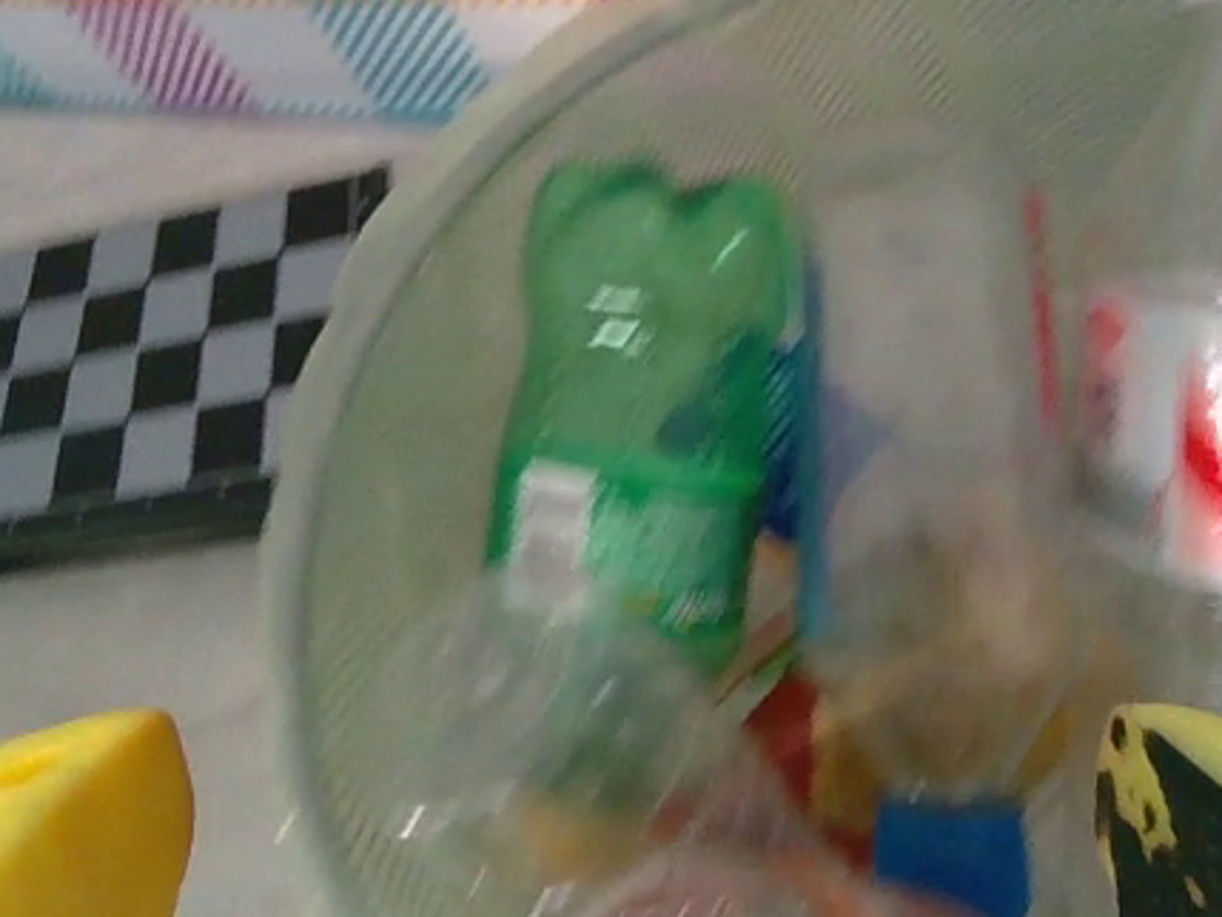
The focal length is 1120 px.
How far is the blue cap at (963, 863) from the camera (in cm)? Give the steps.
Real size: about 2.7 cm
Edges: (875, 861), (1029, 866)
Size in pixels = sqrt((1029 - 875)^2 + (866 - 861)^2) = 154 px
Depth = focal length * real size / size in pixels = 1120 * 2.7 / 154 = 19.6 cm
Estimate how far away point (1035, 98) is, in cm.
24.6
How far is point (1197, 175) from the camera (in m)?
0.204
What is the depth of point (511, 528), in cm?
24.0
